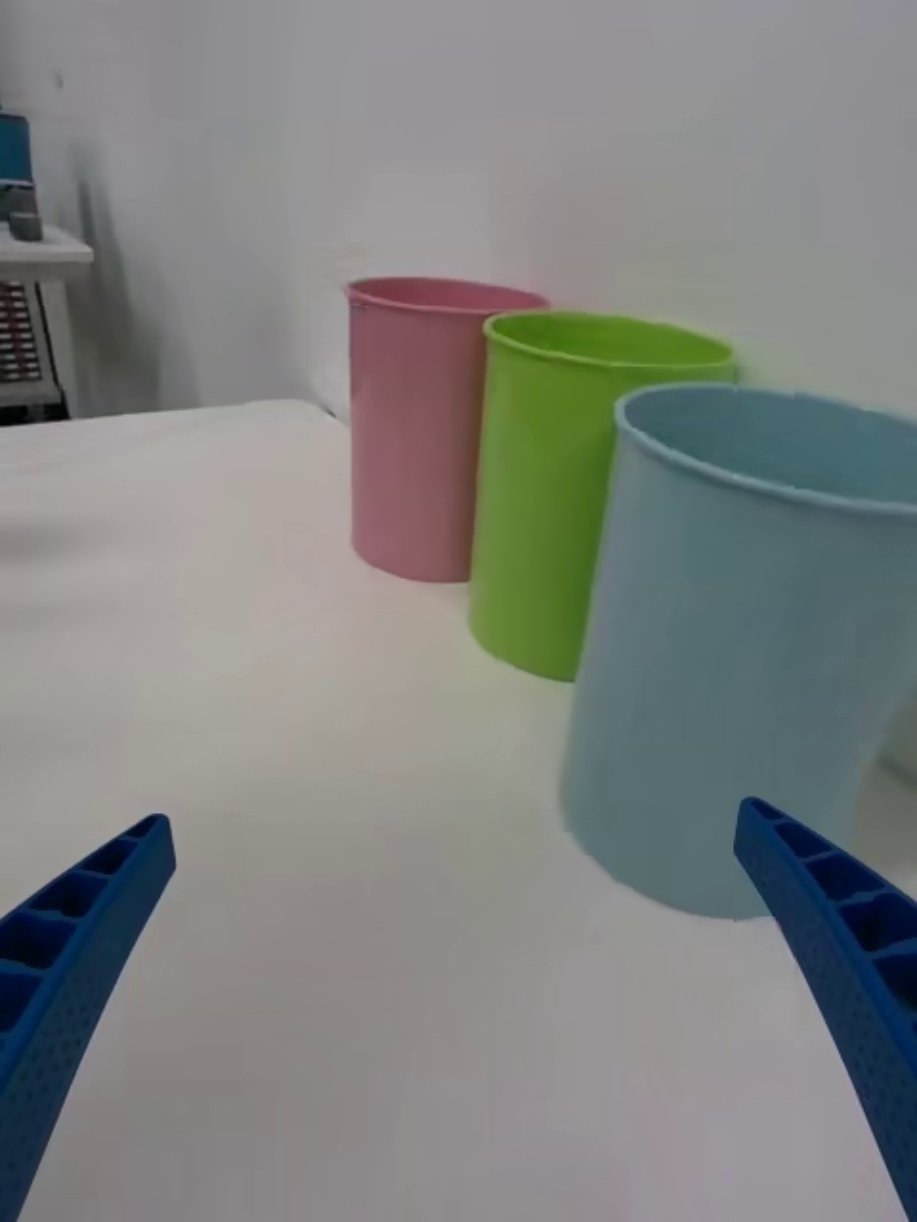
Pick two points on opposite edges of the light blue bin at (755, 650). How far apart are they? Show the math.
Physical span ≈ 26.7 cm
Edges: (711, 917), (789, 394)
Span in the image = sqrt((789 - 711)^2 + (917 - 394)^2) = 529 px
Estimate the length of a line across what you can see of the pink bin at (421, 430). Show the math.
Physical span ≈ 26.5 cm
Edges: (392, 574), (450, 280)
Span in the image = sqrt((450 - 392)^2 + (574 - 280)^2) = 300 px
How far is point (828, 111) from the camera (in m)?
0.416
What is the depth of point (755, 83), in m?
0.445
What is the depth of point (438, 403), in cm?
55.8
